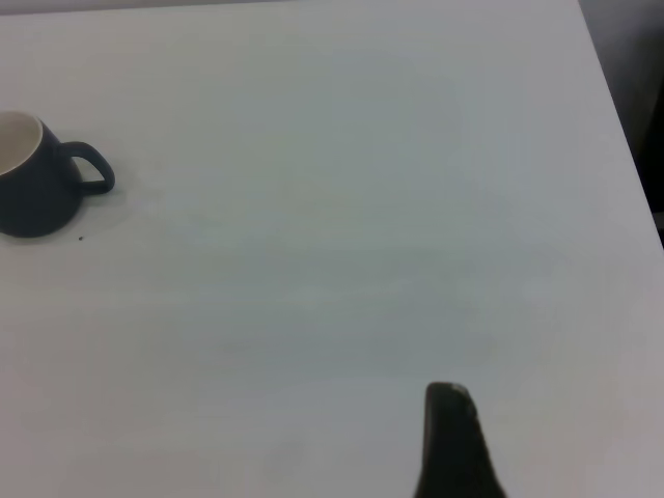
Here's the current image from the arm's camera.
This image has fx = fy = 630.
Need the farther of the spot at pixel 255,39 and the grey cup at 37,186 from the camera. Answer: the spot at pixel 255,39
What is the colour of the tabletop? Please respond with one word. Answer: White
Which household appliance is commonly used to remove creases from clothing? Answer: An iron
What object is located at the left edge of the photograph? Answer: It is a mug with a handle.
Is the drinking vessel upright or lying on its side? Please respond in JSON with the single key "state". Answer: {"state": "upright"}
